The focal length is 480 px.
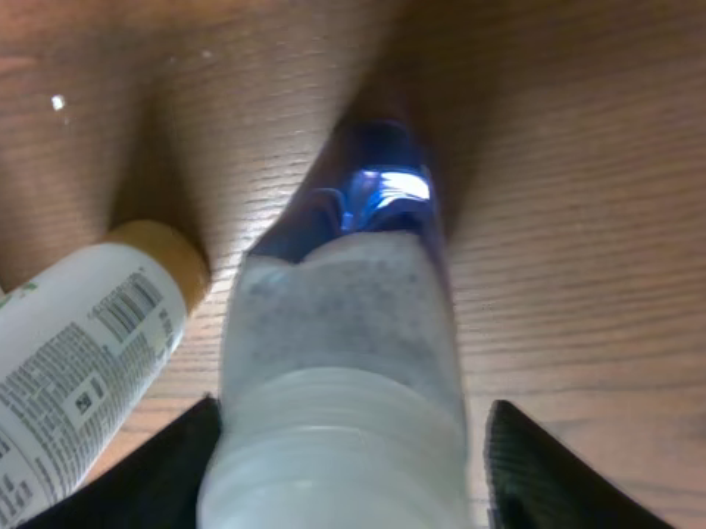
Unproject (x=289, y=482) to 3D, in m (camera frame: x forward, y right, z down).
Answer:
(0.068, -0.009, 0.031)

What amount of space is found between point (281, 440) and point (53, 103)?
0.538ft

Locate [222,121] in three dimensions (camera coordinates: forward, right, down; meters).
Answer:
(0.169, -0.046, -0.051)

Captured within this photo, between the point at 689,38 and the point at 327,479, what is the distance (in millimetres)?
163

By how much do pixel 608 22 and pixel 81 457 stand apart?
7.75 inches

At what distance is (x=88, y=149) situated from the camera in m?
0.179

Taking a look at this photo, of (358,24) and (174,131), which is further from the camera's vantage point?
(174,131)

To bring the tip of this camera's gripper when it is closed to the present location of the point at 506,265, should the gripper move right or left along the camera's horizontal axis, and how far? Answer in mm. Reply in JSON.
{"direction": "right", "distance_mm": 59}

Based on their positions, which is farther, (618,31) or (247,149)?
(247,149)

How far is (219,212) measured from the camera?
0.607ft

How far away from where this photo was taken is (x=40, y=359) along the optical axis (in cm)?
12.8

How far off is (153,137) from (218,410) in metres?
0.123

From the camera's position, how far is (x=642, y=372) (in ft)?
0.647

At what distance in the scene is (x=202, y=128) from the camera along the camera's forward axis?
0.561 ft

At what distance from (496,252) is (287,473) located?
0.435 feet

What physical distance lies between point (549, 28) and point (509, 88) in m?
0.020

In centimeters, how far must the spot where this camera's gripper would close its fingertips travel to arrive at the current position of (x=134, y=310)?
9.5

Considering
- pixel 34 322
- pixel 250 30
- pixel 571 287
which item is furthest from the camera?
pixel 571 287

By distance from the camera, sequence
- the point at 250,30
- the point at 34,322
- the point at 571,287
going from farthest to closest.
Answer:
the point at 571,287 > the point at 250,30 > the point at 34,322

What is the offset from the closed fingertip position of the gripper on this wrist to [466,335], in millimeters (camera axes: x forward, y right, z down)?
(103, 47, -5)

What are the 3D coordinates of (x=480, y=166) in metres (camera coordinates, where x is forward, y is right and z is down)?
(0.167, 0.045, -0.034)

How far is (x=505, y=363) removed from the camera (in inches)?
7.96

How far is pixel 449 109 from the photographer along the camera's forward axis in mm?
159

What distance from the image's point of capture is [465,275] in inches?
7.31

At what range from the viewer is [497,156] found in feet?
0.539

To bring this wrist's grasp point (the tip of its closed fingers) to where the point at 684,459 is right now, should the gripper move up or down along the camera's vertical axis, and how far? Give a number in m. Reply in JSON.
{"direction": "down", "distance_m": 0.055}
